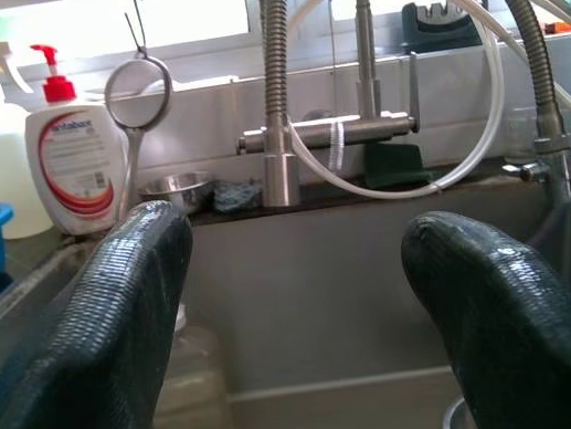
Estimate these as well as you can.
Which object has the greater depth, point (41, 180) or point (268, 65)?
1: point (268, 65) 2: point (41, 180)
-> 2
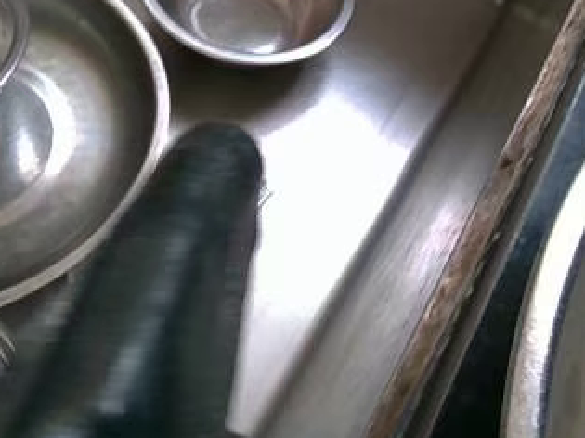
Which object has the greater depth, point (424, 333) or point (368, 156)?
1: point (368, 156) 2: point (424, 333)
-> 1
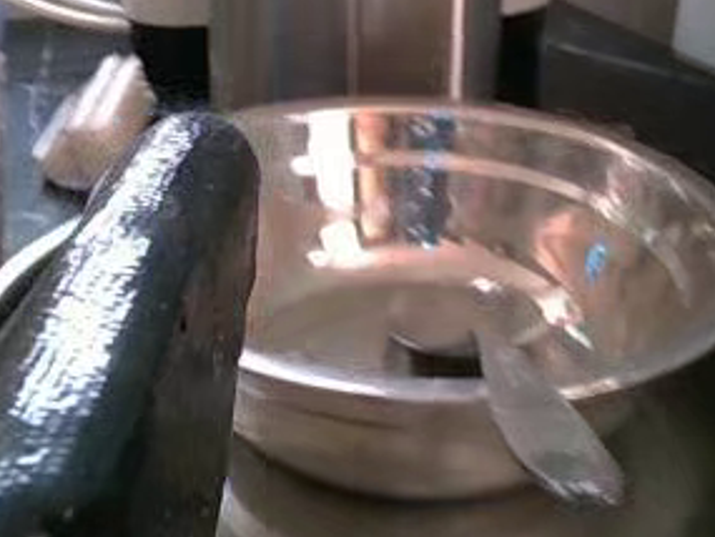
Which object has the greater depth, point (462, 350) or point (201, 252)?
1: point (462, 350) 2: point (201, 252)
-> 1
